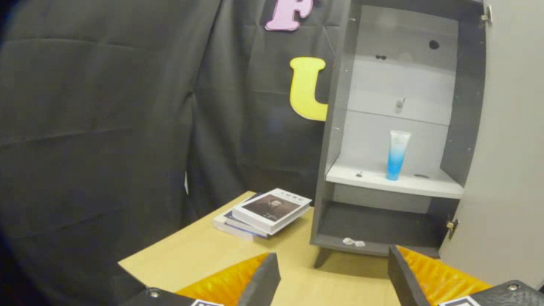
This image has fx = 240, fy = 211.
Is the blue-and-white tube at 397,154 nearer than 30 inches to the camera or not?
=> Yes.
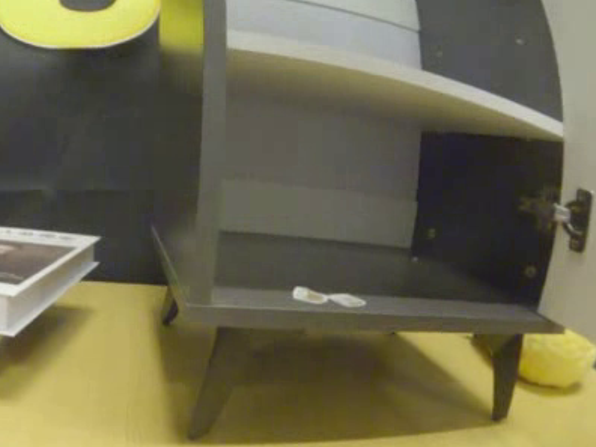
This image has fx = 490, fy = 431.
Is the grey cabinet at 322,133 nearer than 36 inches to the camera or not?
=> Yes.
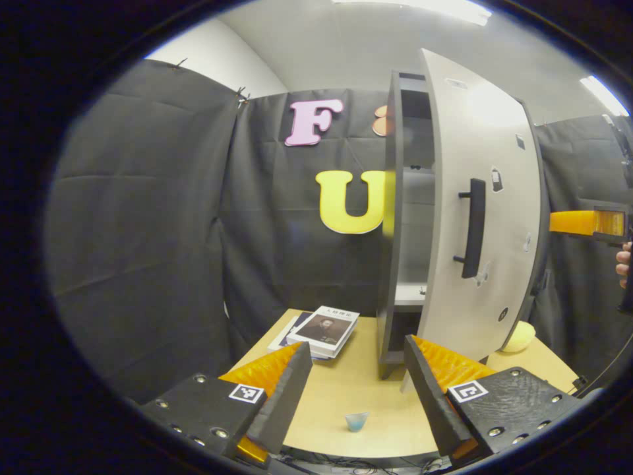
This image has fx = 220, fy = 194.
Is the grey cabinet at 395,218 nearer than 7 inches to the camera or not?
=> No.
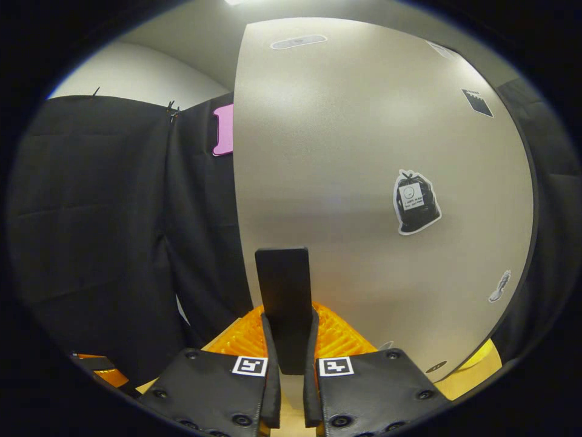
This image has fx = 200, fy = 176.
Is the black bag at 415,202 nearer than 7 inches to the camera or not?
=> Yes.
